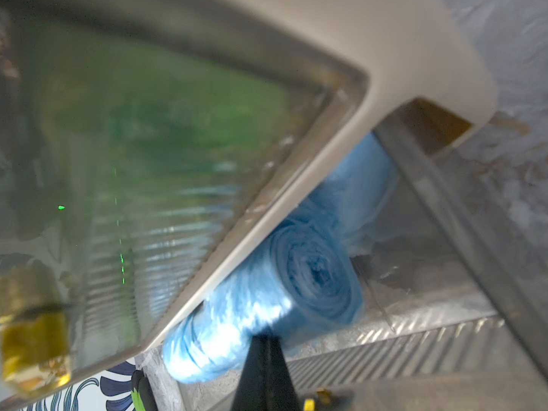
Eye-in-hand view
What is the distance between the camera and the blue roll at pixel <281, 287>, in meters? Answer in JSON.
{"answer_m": 0.084}
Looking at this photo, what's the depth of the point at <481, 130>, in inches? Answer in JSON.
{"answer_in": 3.9}
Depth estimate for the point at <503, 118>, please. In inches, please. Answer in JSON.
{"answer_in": 3.8}
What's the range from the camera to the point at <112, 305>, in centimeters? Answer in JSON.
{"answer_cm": 9.0}
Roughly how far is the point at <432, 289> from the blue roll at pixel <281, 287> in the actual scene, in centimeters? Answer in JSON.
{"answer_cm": 7.7}
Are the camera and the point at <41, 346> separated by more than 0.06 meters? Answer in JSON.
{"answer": true}
